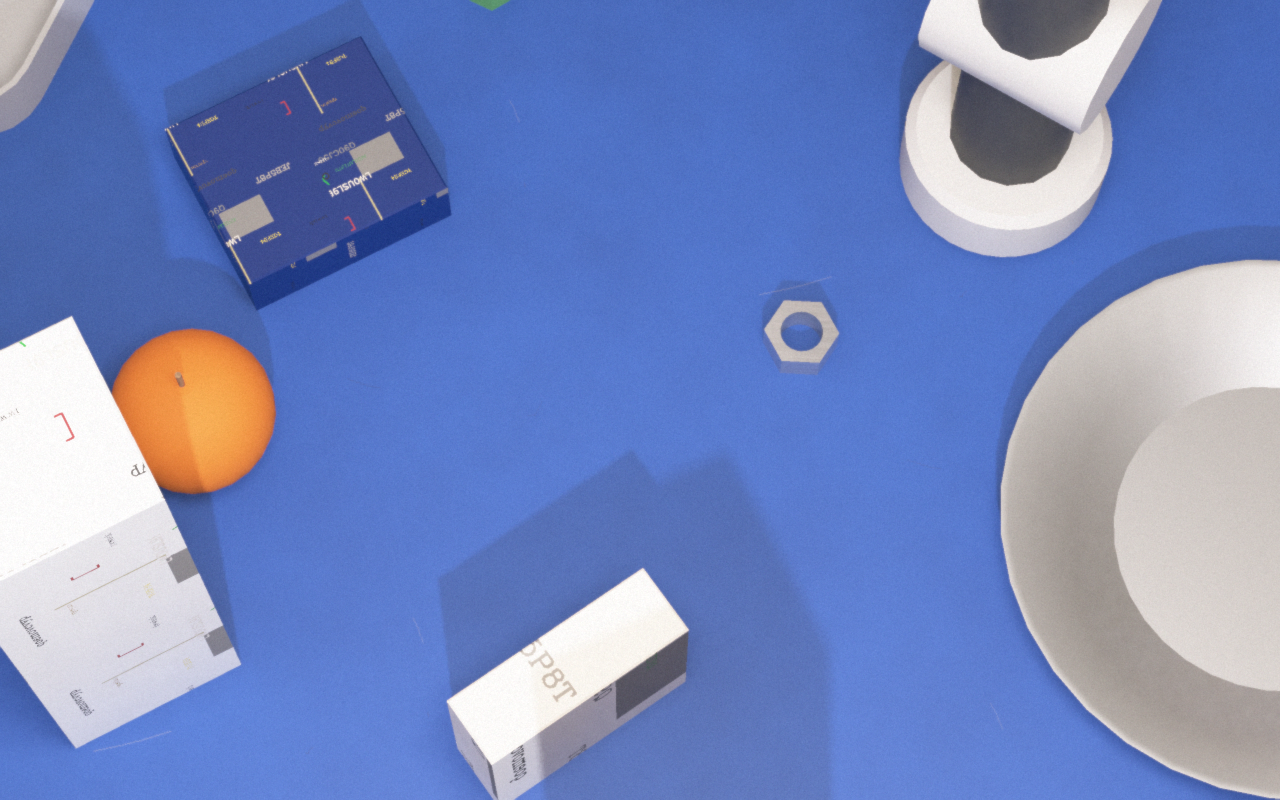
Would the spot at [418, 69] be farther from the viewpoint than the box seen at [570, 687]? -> Yes
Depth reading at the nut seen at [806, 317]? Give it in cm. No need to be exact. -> Somewhere near 118 cm.
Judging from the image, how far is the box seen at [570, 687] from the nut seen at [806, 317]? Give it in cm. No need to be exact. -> Around 20 cm, point to point.
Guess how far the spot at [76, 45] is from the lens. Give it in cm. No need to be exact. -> Somewhere near 123 cm.
